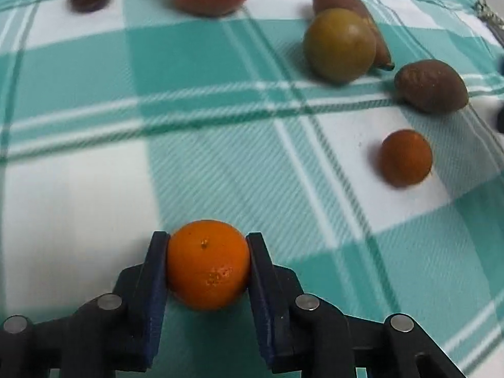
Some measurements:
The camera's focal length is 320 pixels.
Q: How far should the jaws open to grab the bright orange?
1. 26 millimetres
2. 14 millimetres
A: 1. 26 millimetres
